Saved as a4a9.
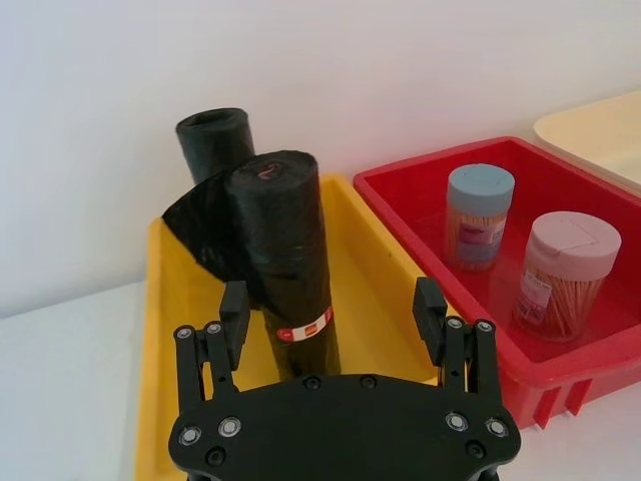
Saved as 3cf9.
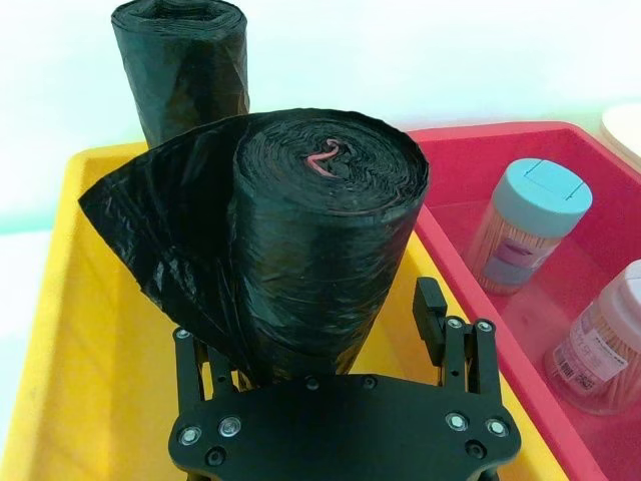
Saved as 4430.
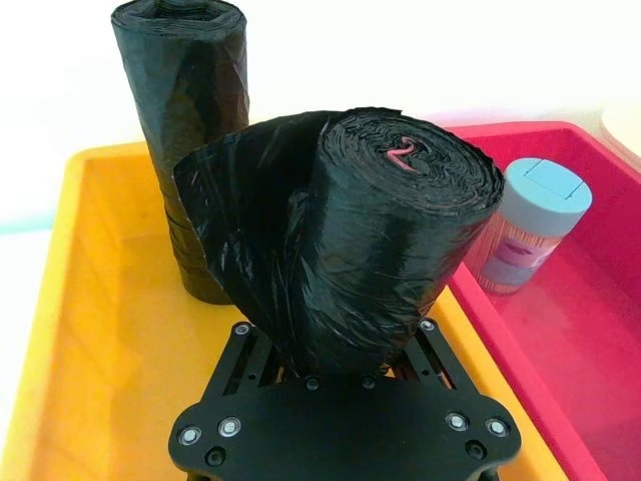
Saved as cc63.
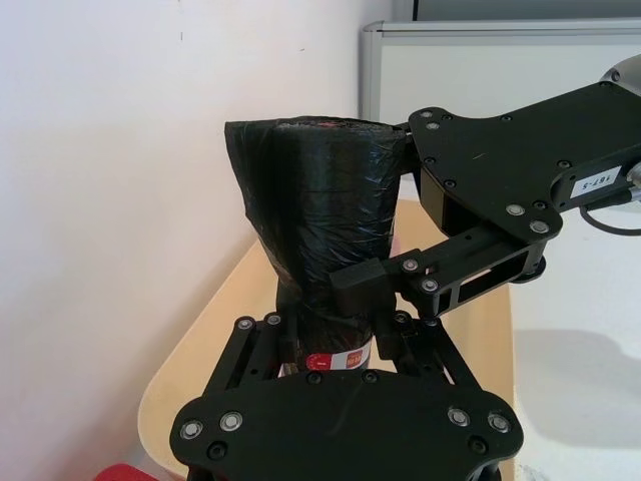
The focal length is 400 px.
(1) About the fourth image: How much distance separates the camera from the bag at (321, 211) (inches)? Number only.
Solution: 5.7
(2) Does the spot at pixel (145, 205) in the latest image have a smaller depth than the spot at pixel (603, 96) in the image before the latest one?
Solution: yes
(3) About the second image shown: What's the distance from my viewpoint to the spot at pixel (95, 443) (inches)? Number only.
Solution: 7.0
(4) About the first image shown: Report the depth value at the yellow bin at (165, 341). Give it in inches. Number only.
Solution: 9.9
